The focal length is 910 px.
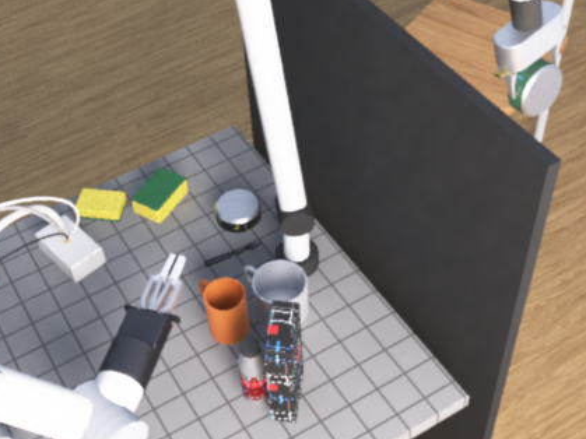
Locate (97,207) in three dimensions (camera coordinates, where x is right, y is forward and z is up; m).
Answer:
(-0.367, 1.698, 0.022)

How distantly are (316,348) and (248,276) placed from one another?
6.85 inches

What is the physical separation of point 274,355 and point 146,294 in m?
0.25

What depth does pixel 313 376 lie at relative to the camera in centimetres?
147.2

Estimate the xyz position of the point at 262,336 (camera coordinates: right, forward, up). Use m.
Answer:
(-0.052, 1.527, -0.195)

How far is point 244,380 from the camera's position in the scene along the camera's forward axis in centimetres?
139.7

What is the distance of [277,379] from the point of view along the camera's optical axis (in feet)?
4.36

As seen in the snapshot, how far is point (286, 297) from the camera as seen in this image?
5.160ft

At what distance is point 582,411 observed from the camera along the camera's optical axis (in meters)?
2.45

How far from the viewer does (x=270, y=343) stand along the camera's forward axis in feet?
4.22

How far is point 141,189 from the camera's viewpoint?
1.71 meters

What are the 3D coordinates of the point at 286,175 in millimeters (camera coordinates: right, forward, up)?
(-11, 1420, 68)

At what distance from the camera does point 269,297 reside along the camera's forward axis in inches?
61.97

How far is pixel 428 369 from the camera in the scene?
1.47m
